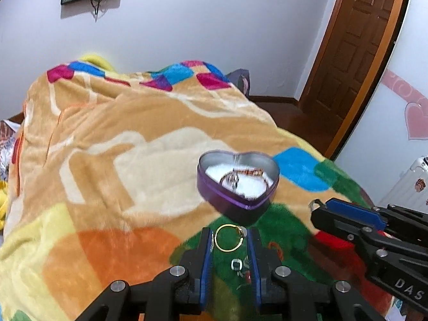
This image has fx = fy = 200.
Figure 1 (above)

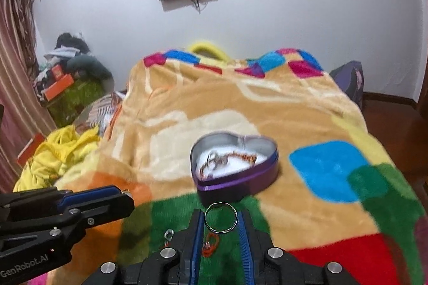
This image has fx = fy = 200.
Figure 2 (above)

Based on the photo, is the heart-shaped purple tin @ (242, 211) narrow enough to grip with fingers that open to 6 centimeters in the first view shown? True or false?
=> False
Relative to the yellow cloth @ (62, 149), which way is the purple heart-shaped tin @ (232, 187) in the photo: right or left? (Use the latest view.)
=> right
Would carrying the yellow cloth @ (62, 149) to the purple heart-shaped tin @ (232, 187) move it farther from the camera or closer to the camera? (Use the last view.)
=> closer
